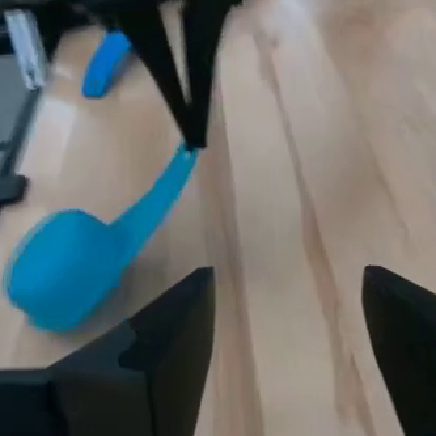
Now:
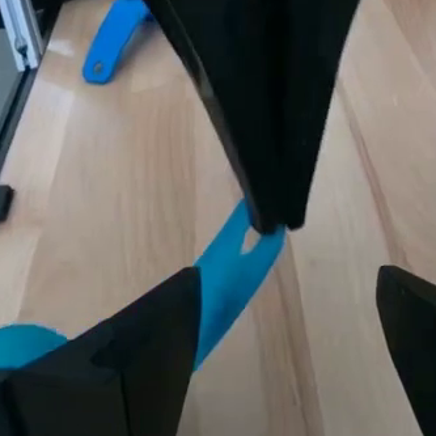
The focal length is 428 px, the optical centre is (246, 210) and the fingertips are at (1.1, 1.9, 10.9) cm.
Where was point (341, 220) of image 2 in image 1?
[271, 188]
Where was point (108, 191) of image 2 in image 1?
[103, 176]
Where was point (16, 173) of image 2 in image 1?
[31, 165]
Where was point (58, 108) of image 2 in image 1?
[63, 117]
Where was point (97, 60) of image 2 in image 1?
[93, 79]
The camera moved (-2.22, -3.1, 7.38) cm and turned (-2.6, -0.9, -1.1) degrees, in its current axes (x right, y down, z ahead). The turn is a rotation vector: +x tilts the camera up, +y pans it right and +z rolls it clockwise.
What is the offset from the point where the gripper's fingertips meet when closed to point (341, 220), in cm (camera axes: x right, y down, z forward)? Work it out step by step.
Match in image 1: (271, 188)
Lens distortion: small
With the camera's turn undone = (271, 188) rotated by (2.6, 0.9, 1.1) degrees = (278, 169)
Shift in x = 278 - 341 = -63 px
Pixels from centre = 278 - 246 = 32 px
Depth = (focal length * move right - pixels from centre * move ahead) / shift = (428 * (-2.22) - 32 * 7.38) / (-63) = (-950.16 - 236.16) / (-63) = -1186.32 / (-63) = 18.8 cm
Right of the camera = (x - centre x) * depth / focal length = (341 - 246) * 18.8 / 428 = 4.2 cm
Down from the camera = (y - centre y) * depth / focal length = (220 - 210) * 18.8 / 428 = 0.4 cm
Offset = (right, down, depth) - fingertips = (4.2, 0.4, 18.8) - (1.1, 1.9, 10.9) = (3.1, -1.5, 7.9) cm
Between the fingers? no
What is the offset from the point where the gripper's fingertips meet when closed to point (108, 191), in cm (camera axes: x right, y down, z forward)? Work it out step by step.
Match in image 1: (103, 176)
Lens distortion: small
With the camera's turn undone = (103, 176) rotated by (2.6, 0.9, 1.1) degrees = (111, 154)
Shift in y = 154 - 191 = -37 px
Pixels from centre = 154 - 210 = -56 px
Depth = (focal length * move down - pixels from centre * move ahead) / shift = (428 * (-3.1) - (-56) * 7.38) / (-37) = (-1326.8 - (-413.28)) / (-37) = -913.52 / (-37) = 24.7 cm
Right of the camera = (x - centre x) * depth / focal length = (108 - 246) * 24.7 / 428 = -8.0 cm
Down from the camera = (y - centre y) * depth / focal length = (191 - 210) * 24.7 / 428 = -1.1 cm
Offset = (right, down, depth) - fingertips = (-8.0, -1.1, 24.7) - (1.1, 1.9, 10.9) = (-9.1, -3.0, 13.8) cm
Between the fingers? no
